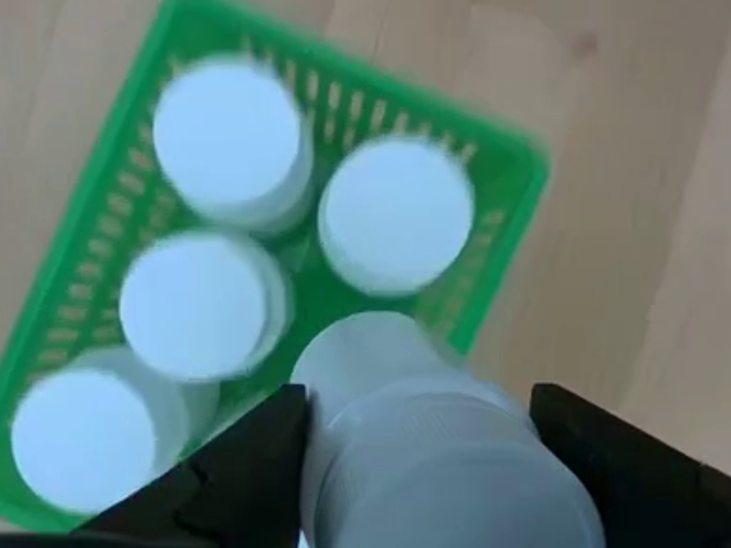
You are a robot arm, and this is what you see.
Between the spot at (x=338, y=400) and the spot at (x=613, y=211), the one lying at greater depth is the spot at (x=613, y=211).
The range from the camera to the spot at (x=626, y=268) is 22 centimeters.
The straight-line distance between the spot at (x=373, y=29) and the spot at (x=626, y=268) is 13 centimeters.
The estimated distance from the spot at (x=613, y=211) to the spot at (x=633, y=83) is 5 centimeters.
